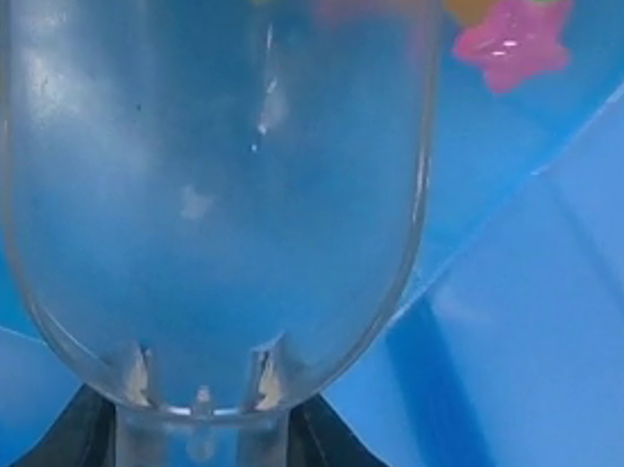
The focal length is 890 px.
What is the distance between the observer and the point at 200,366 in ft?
0.368

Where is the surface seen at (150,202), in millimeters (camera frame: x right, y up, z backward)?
(-21, 4, -115)

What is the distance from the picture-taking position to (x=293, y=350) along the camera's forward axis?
115 mm

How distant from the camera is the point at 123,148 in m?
0.115

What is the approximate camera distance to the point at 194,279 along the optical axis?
0.376 ft

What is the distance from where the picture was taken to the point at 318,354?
116 mm

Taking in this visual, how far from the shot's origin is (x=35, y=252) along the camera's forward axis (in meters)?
0.116

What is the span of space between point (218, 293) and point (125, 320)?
0.013 metres

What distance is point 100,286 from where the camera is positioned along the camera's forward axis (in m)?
0.114

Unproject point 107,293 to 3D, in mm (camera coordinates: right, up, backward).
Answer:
(-27, -8, -114)

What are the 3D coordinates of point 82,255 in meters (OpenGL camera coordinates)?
(-0.030, -0.003, -0.115)

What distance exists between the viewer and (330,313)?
118 mm

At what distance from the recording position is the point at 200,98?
11.5 centimetres

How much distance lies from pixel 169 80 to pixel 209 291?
0.091 ft
